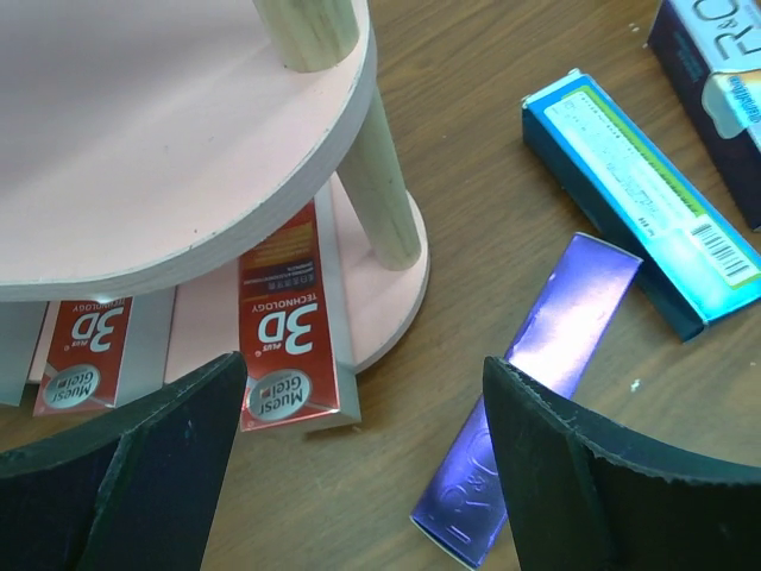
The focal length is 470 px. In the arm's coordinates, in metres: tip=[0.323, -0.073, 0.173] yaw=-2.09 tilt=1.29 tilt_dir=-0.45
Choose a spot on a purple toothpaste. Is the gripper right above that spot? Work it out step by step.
Purple toothpaste: pixel (547, 358)
Going straight down, the gripper lands at: (430, 434)
Gap right in the picture ~ 0.071 m
Gap up in the picture ~ 0.031 m
Picture right, in the arm's axes = (cos(yaw), sin(yaw)) = (cos(-2.09), sin(-2.09)) = (-0.496, -0.868)
Picture up, in the arm's axes = (-sin(yaw), cos(yaw)) = (0.868, -0.496)
Move = gap right * picture right + gap up * picture up = 0.071 * (-0.496, -0.868) + 0.031 * (0.868, -0.496) = (-0.008, -0.077) m
New position = tip + move = (0.323, -0.073) + (-0.008, -0.077) = (0.315, -0.150) m
Distance to move = sqrt((-0.008)**2 + (-0.077)**2) = 0.077 m
Lined up (within 0.02 m)? 0.077 >= 0.02, so no
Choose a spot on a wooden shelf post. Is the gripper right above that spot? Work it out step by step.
Wooden shelf post: pixel (381, 168)
Going straight down, the gripper lands at: (430, 434)
Gap right in the picture ~ 0.000 m
Gap up in the picture ~ 0.101 m
Picture right, in the arm's axes = (cos(yaw), sin(yaw)) = (cos(-2.09), sin(-2.09)) = (-0.496, -0.868)
Picture up, in the arm's axes = (-sin(yaw), cos(yaw)) = (0.868, -0.496)
Move = gap right * picture right + gap up * picture up = 0.000 * (-0.496, -0.868) + 0.101 * (0.868, -0.496) = (0.088, -0.050) m
New position = tip + move = (0.323, -0.073) + (0.088, -0.050) = (0.411, -0.123) m
Distance to move = sqrt(0.088**2 + (-0.050)**2) = 0.101 m
Lined up (within 0.02 m)? 0.101 >= 0.02, so no
